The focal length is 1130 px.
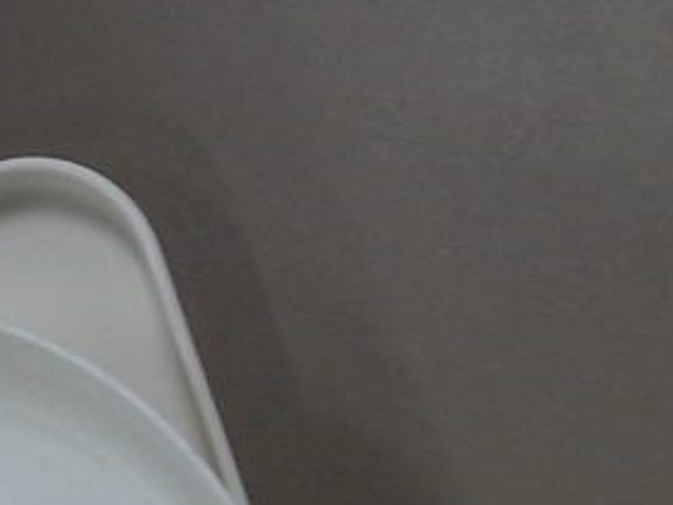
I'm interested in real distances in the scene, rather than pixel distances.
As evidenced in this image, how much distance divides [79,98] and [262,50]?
0.150ft

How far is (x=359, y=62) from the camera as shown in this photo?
0.864 ft

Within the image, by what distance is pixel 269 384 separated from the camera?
0.25m

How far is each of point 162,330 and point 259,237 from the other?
0.03 metres

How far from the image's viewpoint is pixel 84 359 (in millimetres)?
255

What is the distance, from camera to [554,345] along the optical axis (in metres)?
0.24

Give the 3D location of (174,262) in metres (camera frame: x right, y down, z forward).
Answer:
(-0.037, 0.002, 0.259)

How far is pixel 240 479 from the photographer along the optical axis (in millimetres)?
246

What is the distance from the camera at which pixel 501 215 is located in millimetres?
252

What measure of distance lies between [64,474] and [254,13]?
116mm

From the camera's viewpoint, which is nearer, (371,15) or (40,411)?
(40,411)

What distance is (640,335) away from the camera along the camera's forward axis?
24.3cm

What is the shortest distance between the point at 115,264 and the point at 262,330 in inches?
1.51

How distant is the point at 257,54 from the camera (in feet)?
0.88

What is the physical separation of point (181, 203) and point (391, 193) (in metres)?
0.05

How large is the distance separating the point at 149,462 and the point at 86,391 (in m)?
0.02

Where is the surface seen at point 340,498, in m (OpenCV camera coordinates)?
(0.001, 0.053, 0.244)

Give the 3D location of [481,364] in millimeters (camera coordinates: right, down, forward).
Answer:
(31, 24, 246)

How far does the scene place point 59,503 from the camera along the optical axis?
242mm
